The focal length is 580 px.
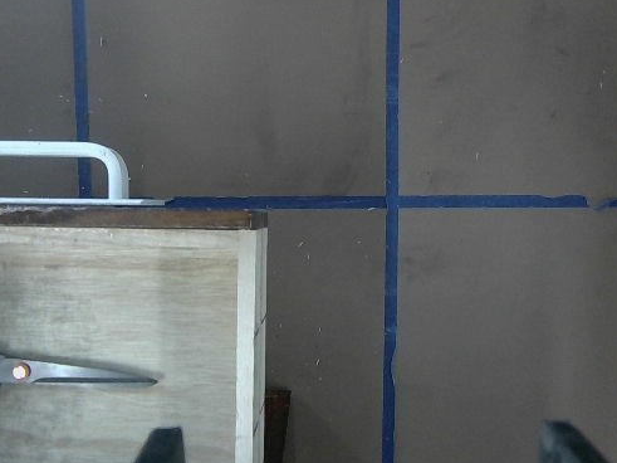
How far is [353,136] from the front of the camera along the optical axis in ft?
1.492

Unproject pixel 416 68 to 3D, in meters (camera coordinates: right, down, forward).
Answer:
(0.083, -0.125, 0.448)

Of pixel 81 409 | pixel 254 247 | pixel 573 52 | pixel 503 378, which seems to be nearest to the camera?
pixel 254 247

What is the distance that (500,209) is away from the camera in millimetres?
459

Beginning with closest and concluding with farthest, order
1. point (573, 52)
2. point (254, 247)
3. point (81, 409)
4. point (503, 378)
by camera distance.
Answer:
point (254, 247)
point (81, 409)
point (573, 52)
point (503, 378)

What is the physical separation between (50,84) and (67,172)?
6.9cm

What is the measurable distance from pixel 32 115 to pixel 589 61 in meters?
0.434

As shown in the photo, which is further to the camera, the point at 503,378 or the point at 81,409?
the point at 503,378

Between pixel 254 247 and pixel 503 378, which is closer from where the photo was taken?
pixel 254 247

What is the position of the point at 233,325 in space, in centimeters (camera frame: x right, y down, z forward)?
(-4.5, 5.6, 34.9)

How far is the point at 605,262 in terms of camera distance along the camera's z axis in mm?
463

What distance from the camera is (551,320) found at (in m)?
0.469

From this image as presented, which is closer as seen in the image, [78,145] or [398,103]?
[78,145]

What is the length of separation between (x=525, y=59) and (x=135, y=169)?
12.40 inches

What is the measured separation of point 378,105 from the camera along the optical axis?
452mm

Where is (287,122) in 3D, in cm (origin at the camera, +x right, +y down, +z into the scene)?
(-1.7, -8.5, 45.5)

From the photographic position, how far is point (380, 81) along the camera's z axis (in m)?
0.450

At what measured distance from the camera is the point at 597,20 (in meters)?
0.441

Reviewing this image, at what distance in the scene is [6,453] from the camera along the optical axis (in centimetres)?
35.7

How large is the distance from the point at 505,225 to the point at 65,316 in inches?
12.82

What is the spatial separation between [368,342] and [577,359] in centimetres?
17.0

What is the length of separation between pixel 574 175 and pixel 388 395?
0.753ft

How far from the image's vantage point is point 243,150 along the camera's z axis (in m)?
0.457
